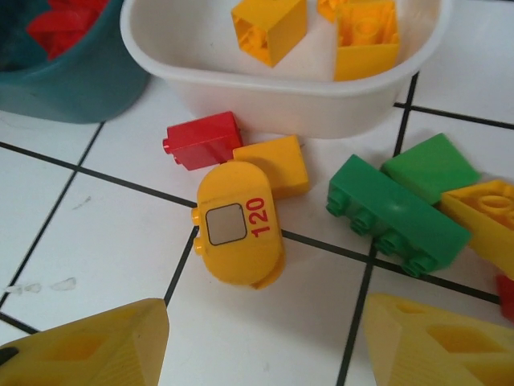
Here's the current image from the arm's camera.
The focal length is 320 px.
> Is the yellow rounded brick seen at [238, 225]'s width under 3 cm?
no
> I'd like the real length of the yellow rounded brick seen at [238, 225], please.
approx. 6.1 cm
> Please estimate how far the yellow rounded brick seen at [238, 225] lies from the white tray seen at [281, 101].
approx. 6.3 cm
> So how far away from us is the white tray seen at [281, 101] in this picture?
approx. 15.2 cm
